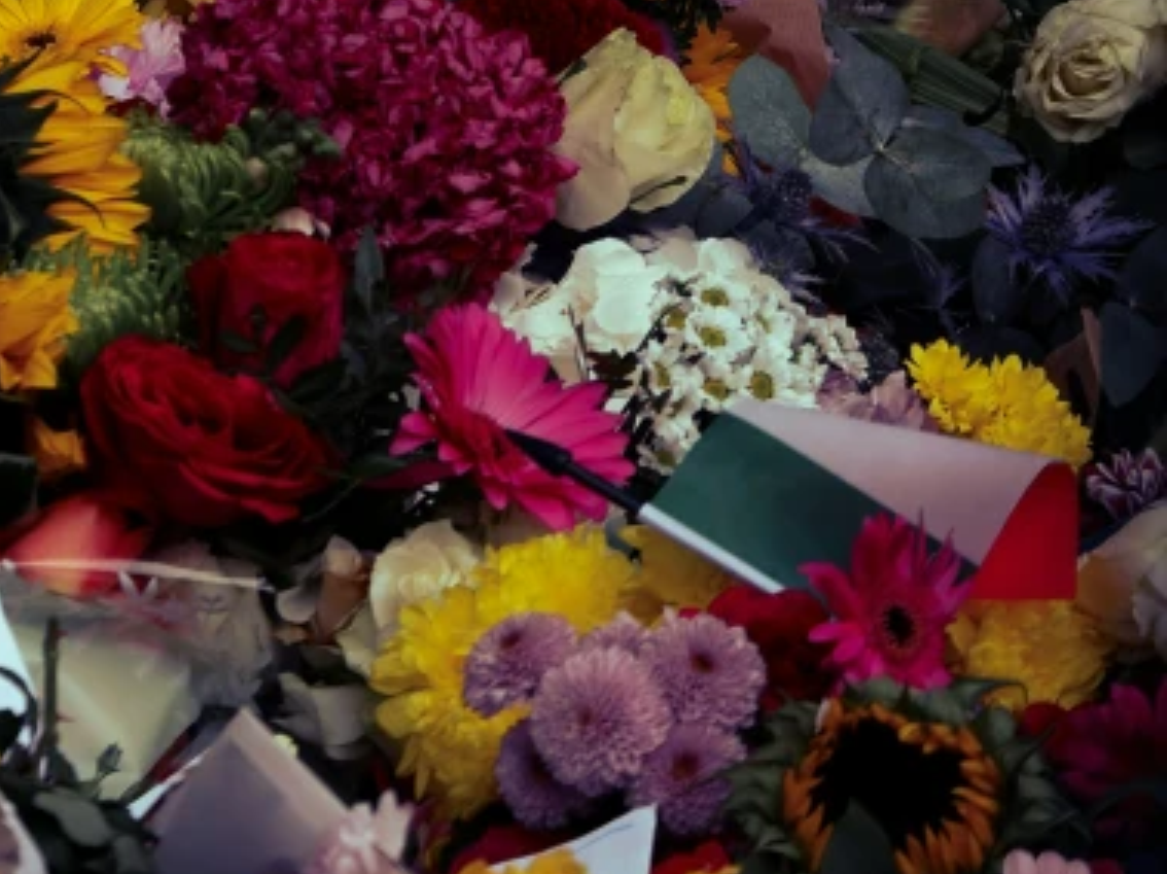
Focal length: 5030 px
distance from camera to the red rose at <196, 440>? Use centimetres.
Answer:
174.3
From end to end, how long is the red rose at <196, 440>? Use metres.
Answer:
0.091
